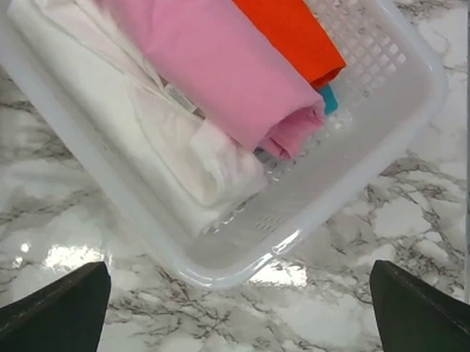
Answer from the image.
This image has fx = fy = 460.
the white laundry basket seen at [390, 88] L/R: right
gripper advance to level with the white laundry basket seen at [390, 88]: 25.3 centimetres
